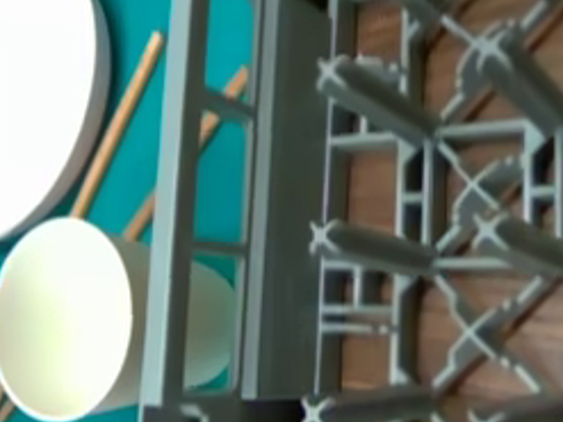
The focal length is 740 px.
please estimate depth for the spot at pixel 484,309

27.7 cm

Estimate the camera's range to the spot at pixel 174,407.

24.8 cm

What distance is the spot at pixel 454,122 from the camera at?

29.3 cm

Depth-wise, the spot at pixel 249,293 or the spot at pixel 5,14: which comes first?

The spot at pixel 249,293

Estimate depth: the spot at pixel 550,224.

26.7 cm

